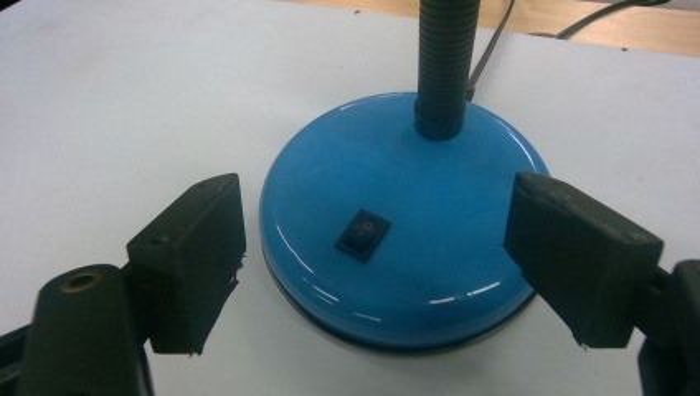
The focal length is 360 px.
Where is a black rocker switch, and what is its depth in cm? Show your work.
Pixel: (364, 233)
Opposite edges: (350, 255), (375, 214)
Apparent size = sqrt((375 - 350)^2 + (255 - 214)^2) = 48 px
Real size ≈ 2.1 cm
Distance from the camera = focal length * real size / apparent size = 360 * 2.1 / 48 = 15.8 cm
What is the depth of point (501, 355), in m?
0.141
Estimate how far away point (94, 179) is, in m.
0.227
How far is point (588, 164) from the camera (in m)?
0.189
